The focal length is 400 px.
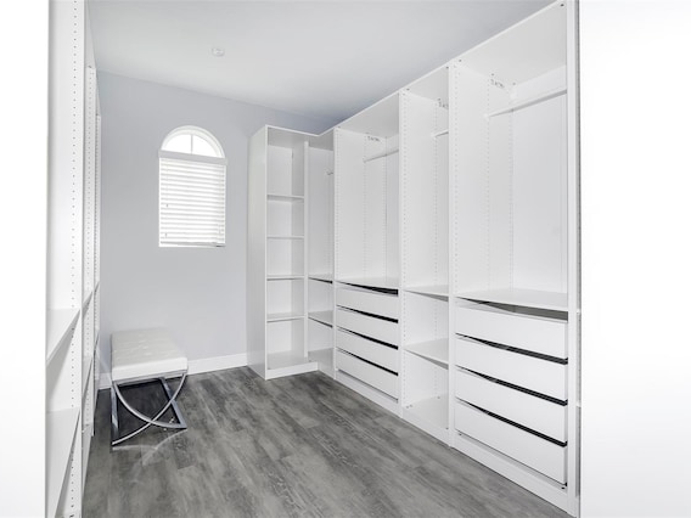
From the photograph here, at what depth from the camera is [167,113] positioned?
3.75 m

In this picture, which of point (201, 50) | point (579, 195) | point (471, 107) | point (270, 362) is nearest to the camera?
point (579, 195)

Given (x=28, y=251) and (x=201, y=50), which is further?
(x=201, y=50)

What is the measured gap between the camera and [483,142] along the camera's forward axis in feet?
8.24

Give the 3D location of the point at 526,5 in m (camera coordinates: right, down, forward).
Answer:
(1.10, -1.54, 2.40)

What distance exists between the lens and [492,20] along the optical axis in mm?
2578

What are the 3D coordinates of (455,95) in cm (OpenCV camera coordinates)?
(66, -98, 236)

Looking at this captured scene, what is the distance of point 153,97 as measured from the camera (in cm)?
368

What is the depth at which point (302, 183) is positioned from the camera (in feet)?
13.7

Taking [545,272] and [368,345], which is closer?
[545,272]

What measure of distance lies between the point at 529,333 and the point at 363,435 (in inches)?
50.7

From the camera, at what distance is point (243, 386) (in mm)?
3549

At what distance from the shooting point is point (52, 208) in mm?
1762

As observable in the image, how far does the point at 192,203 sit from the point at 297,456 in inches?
102

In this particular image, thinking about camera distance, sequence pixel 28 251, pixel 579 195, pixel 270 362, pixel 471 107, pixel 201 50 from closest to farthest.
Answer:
pixel 28 251
pixel 579 195
pixel 471 107
pixel 201 50
pixel 270 362

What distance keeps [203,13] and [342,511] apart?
3.00m

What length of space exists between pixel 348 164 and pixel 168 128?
5.64ft

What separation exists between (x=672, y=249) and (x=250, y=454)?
2318 millimetres

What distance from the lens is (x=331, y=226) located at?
417cm

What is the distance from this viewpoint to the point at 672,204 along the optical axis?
1274 mm

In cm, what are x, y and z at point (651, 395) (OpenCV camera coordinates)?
(104, 46, 133)

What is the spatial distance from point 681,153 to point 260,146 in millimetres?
3264

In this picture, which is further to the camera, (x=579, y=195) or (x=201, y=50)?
(x=201, y=50)
